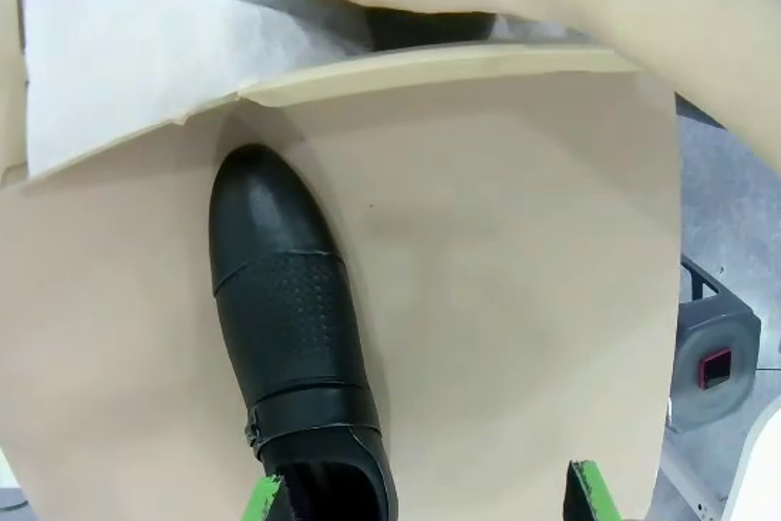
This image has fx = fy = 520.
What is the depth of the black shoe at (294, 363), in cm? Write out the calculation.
Actual span ≈ 7.5 cm
Edges: (236, 376), (360, 349)
Span in the image = sqrt((360 - 236)^2 + (376 - 349)^2) = 127 px
Distance = focal length * actual span / span in the image = 520 * 7.5 / 127 = 30.7 cm
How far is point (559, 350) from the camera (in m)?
0.360
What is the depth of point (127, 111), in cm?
19.4
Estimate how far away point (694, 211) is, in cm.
120.8
